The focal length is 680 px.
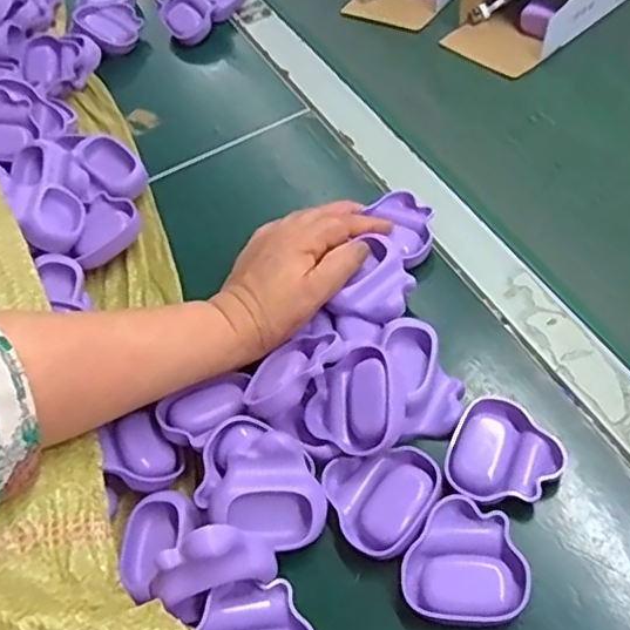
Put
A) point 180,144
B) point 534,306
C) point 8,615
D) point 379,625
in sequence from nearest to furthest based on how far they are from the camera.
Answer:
point 8,615, point 379,625, point 534,306, point 180,144

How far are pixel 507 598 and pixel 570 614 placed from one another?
3.3 centimetres

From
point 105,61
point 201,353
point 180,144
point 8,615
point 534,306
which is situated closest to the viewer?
point 8,615

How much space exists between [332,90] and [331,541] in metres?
0.409

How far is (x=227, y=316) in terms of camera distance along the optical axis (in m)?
0.425

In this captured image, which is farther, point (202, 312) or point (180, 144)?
point (180, 144)

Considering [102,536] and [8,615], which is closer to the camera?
[8,615]

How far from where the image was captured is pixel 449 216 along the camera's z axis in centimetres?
49.9

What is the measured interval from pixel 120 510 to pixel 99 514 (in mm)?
46

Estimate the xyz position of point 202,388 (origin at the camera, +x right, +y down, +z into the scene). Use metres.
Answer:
(-0.069, 0.047, 0.434)

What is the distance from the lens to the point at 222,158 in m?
0.590

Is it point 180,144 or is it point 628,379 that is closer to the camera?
point 628,379

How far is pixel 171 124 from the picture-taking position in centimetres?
63.4

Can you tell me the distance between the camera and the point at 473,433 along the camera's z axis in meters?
0.390

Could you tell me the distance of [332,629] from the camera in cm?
35.0

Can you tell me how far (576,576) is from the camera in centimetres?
34.5

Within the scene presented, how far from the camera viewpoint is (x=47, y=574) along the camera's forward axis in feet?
1.115

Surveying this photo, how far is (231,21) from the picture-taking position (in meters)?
0.710

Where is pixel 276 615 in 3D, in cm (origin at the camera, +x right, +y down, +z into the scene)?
(-1.9, 15.4, 35.2)

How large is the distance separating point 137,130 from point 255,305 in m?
0.287

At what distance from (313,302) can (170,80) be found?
0.360 m

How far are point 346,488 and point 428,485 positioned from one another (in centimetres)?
4.9

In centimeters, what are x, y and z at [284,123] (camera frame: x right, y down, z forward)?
(-2.5, -16.8, 60.5)
